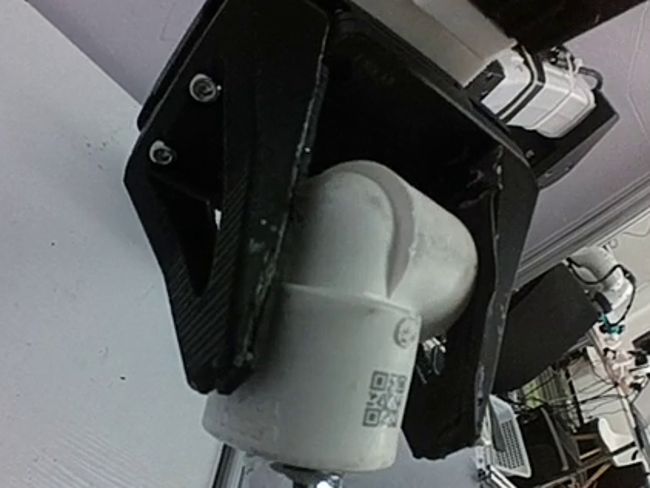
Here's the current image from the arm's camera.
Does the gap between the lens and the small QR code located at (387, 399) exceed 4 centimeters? Yes.
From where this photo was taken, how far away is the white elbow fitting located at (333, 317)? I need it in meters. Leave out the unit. 0.083
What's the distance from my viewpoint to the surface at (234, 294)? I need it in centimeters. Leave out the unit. 7.8
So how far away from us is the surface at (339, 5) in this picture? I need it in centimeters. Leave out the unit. 12.0
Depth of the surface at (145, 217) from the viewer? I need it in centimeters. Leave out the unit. 11.5
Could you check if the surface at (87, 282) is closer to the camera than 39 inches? Yes.
